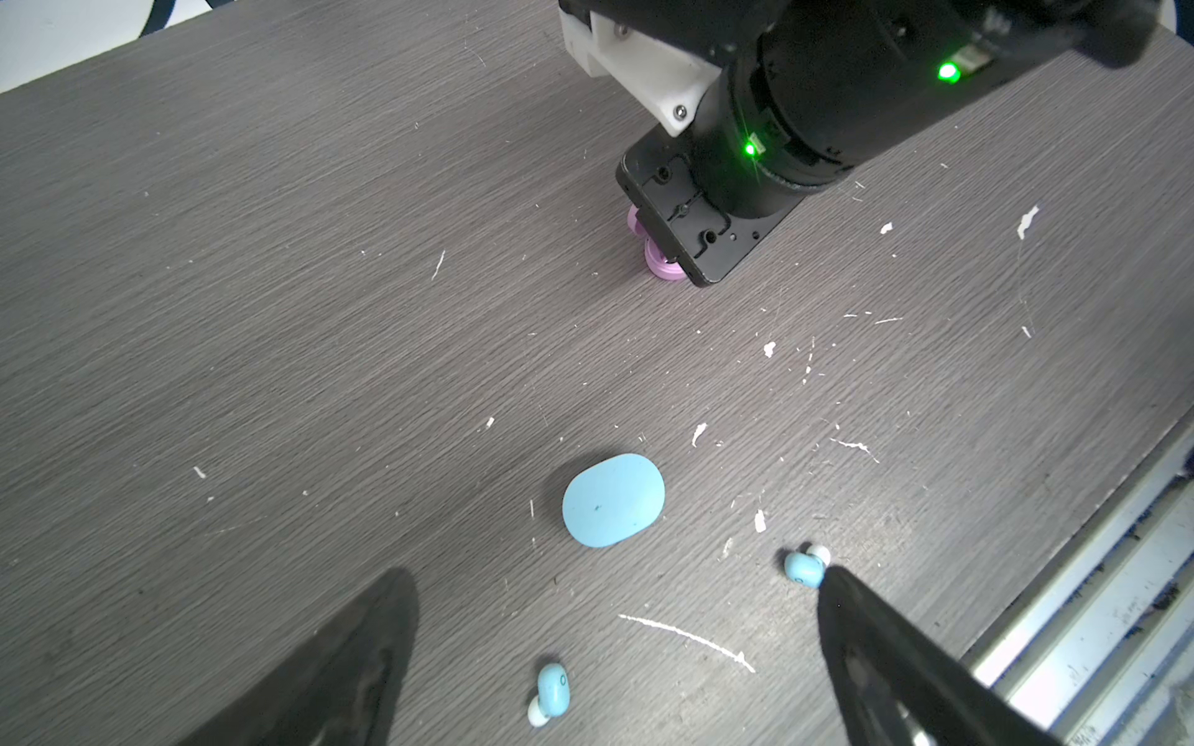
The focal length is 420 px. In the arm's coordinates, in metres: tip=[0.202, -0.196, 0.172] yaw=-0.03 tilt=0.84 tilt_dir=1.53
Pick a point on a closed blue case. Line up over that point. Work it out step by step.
Closed blue case: pixel (612, 500)
Spot straight below the gripper: (603, 555)
Gap right in the image ≈ 0.004 m
Gap up in the image ≈ 0.027 m
Image right, in the arm's axes = (cos(yaw), sin(yaw)) = (cos(-0.03), sin(-0.03)) = (1.000, -0.030)
Image up, in the arm's axes = (-sin(yaw), cos(yaw)) = (0.030, 1.000)
Move = gap right × image right + gap up × image up = 0.004 × (1.000, -0.030) + 0.027 × (0.030, 1.000) = (0.005, 0.027) m
Target = tip + move = (0.202, -0.196) + (0.005, 0.027) = (0.207, -0.169) m
Length of the move = √(0.005² + 0.027²) = 0.027 m
Lined up before the move (within 0.02 m)? 0.027 ≥ 0.02, so no
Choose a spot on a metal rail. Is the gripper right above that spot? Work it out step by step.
Metal rail: pixel (1098, 613)
Spot straight below the gripper: (603, 555)
Gap right in the image ≈ 0.286 m
Gap up in the image ≈ -0.030 m
Image right, in the arm's axes = (cos(yaw), sin(yaw)) = (cos(-0.03), sin(-0.03)) = (1.000, -0.030)
Image up, in the arm's axes = (-sin(yaw), cos(yaw)) = (0.030, 1.000)
Move = gap right × image right + gap up × image up = 0.286 × (1.000, -0.030) + (-0.030) × (0.030, 1.000) = (0.285, -0.039) m
Target = tip + move = (0.202, -0.196) + (0.285, -0.039) = (0.487, -0.235) m
Length of the move = √(0.285² + (-0.039)²) = 0.288 m
Lined up (within 0.02 m)? 0.288 ≥ 0.02, so no
